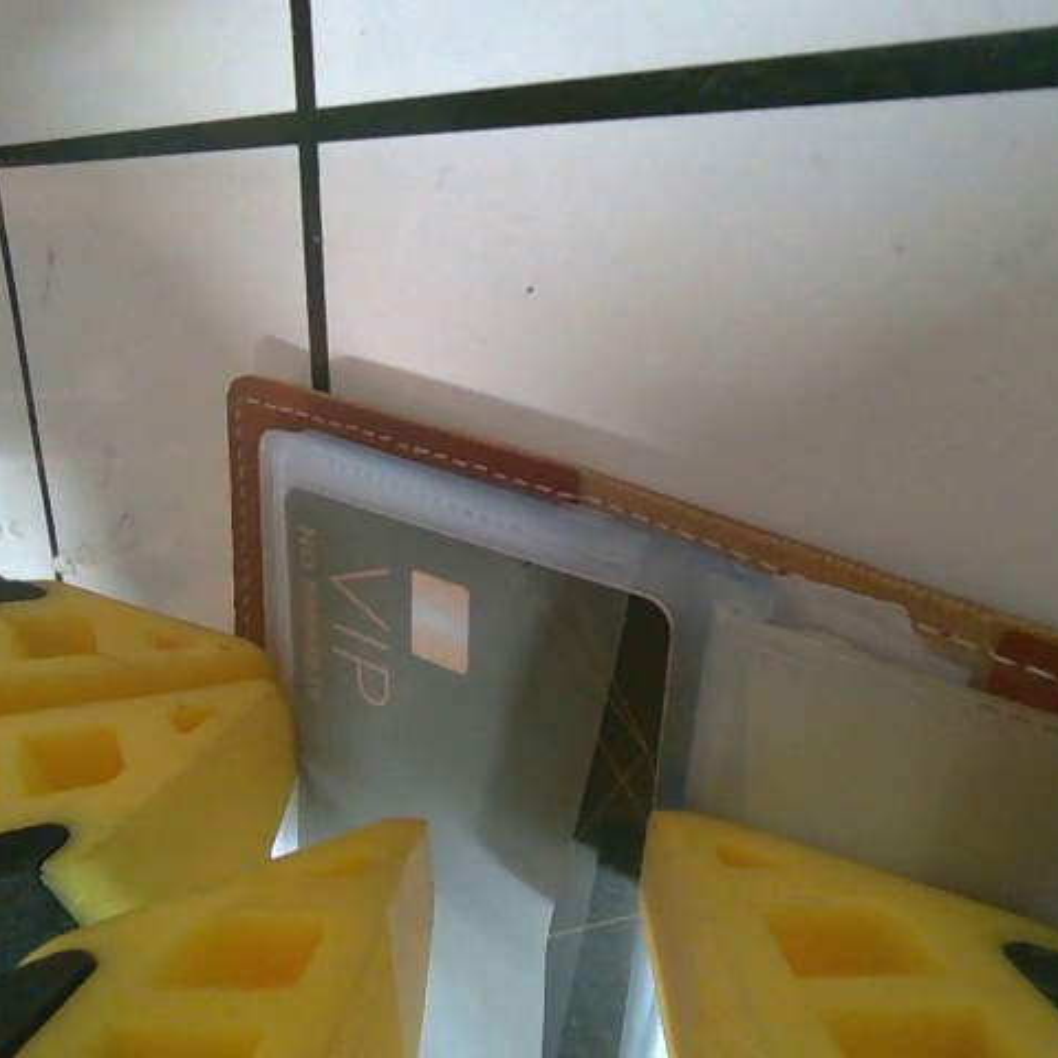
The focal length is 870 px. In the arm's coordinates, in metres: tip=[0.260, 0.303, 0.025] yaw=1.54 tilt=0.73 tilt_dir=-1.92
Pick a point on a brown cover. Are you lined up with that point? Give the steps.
Brown cover: pixel (1048, 671)
Spot straight below the gripper: (576, 834)
Offset right in the image ≈ 0.042 m
Offset up in the image ≈ 0.028 m
Image right, in the arm's axes = (cos(yaw), sin(yaw)) = (cos(1.54), sin(1.54)) = (0.031, 1.000)
Image up, in the arm's axes = (-sin(yaw), cos(yaw)) = (-1.000, 0.031)
Move = offset right × image right + offset up × image up = 0.042 × (0.031, 1.000) + 0.028 × (-1.000, 0.031) = (-0.027, 0.043) m
Target = tip + move = (0.260, 0.303) + (-0.027, 0.043) = (0.233, 0.346) m
Distance to move = √((-0.027)² + 0.043²) = 0.051 m
Lined up (within 0.02 m)? 0.051 ≥ 0.02, so no
